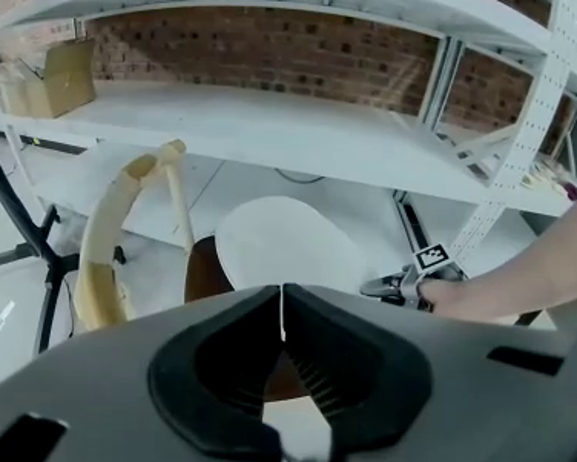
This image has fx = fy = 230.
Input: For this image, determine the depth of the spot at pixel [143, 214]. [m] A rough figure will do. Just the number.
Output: 0.94
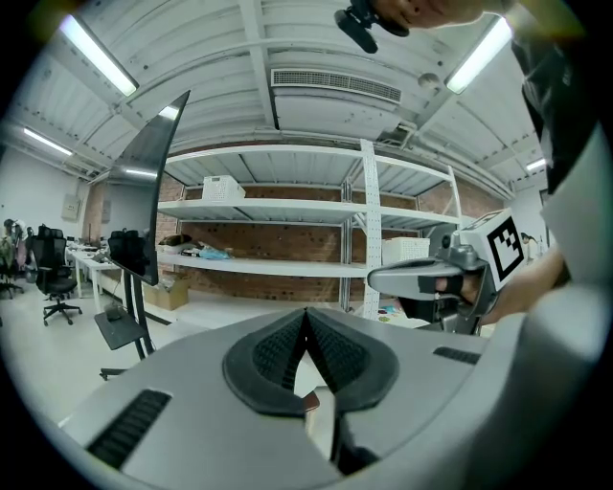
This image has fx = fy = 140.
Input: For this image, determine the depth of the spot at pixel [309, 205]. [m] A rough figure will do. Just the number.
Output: 0.88
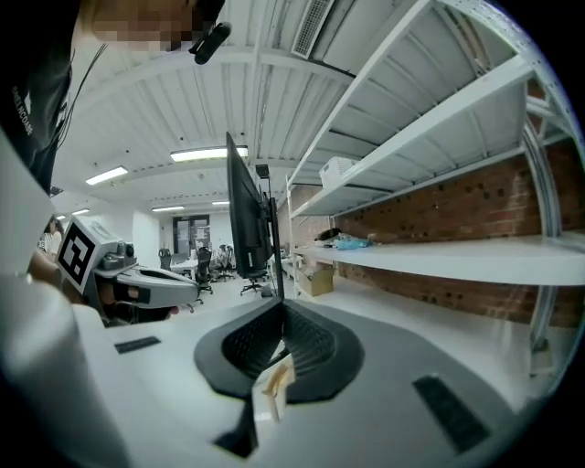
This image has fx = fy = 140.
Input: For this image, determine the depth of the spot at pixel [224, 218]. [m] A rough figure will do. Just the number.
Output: 4.69
